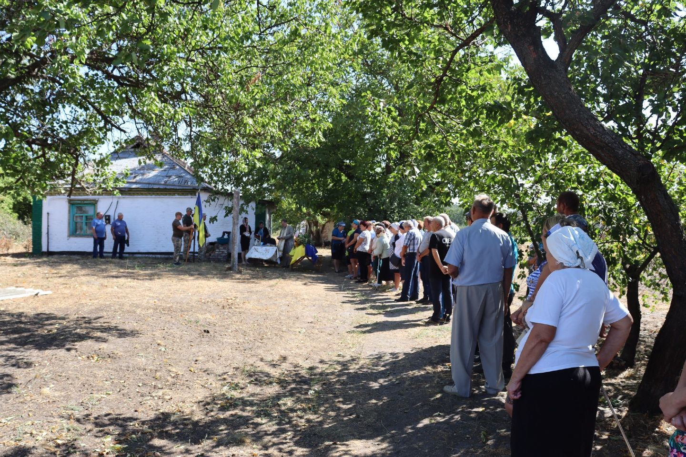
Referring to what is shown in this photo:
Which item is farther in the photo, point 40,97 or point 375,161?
point 375,161

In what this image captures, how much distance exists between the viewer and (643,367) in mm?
7742

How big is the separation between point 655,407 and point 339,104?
1590 centimetres

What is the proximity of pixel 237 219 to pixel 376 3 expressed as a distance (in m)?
11.2

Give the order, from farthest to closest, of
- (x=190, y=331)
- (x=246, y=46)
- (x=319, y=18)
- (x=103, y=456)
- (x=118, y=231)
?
(x=118, y=231), (x=319, y=18), (x=246, y=46), (x=190, y=331), (x=103, y=456)

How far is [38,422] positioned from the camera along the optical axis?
4.78m

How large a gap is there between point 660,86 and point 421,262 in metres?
6.01

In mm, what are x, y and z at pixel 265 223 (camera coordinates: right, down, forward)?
(-3961, -256, 28344)

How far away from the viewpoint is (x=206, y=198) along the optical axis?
76.9 feet

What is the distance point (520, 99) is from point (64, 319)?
7626 mm

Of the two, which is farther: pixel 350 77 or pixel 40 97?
pixel 350 77

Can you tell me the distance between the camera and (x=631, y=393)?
20.4 ft

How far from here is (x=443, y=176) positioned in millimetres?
9023

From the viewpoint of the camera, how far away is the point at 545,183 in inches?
310

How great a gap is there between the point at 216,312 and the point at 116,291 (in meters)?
3.42

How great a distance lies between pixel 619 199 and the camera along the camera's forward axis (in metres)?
7.05

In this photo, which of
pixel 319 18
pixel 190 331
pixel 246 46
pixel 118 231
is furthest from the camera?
pixel 118 231

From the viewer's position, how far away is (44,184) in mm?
10102

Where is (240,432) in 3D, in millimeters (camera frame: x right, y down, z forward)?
(-895, 1792, 4852)

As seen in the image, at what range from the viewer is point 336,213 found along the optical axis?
23.7 meters

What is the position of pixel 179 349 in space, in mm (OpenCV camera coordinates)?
(-2175, 1605, 7363)

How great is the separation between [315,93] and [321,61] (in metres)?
1.34

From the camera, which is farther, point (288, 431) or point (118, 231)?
point (118, 231)
